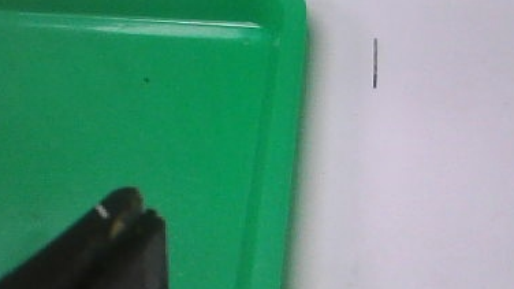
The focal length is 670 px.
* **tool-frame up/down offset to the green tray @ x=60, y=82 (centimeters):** down: 8.8
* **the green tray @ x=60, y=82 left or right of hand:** left
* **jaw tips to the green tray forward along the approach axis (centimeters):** 26.6
